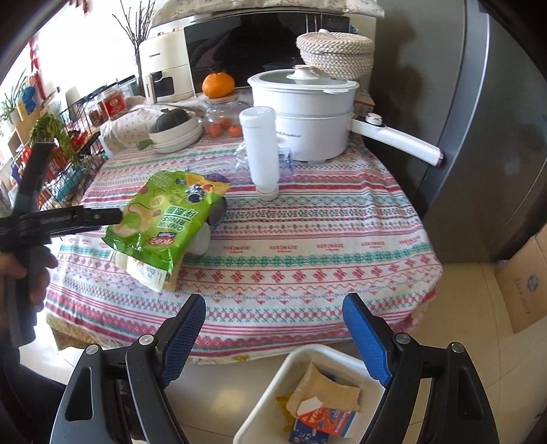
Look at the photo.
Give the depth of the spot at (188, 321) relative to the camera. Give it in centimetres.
Roughly 8.7 cm.

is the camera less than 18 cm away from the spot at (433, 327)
No.

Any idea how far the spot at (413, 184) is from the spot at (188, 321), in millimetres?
Around 556 mm.

